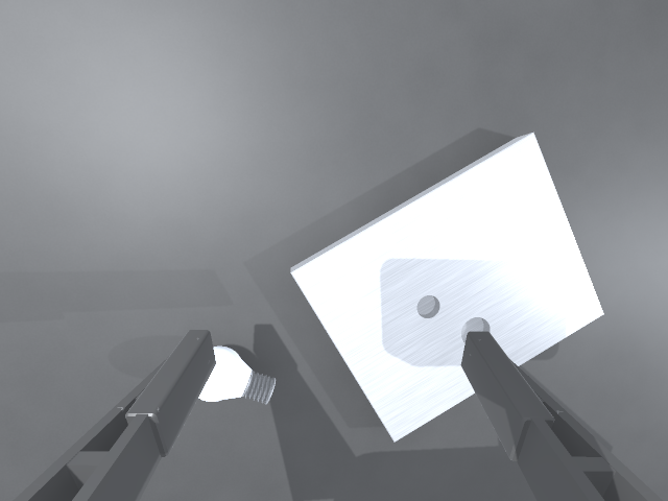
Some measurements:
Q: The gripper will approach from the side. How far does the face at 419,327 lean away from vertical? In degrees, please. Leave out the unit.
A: 90
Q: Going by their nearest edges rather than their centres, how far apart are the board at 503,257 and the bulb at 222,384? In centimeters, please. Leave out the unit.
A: 3.2
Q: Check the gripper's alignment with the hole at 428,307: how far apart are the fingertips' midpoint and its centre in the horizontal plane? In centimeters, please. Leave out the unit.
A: 4.8
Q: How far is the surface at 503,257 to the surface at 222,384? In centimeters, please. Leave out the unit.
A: 14.0
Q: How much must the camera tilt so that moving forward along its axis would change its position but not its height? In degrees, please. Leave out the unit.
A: 79
